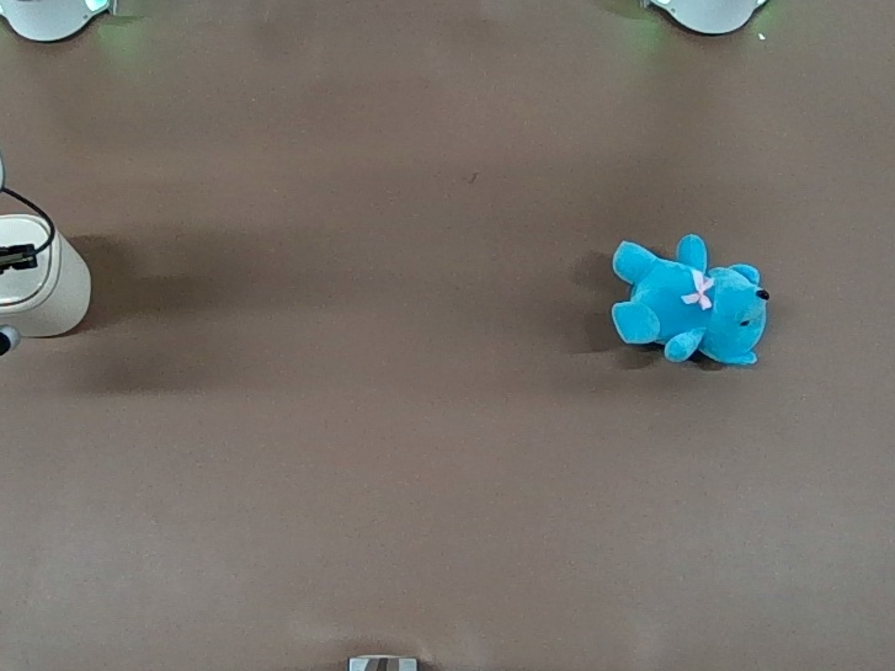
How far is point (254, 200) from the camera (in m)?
1.189
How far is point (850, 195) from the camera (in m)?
1.176
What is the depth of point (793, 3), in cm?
128.6
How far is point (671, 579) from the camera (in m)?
0.997
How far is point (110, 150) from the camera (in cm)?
122.5
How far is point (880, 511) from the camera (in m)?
1.018
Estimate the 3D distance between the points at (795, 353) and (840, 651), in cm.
36.7
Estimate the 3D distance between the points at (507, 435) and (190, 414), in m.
0.421
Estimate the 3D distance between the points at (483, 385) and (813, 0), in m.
0.837
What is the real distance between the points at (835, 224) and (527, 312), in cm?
46.6
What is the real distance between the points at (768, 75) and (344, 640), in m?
1.019
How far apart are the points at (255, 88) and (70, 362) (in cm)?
49.4
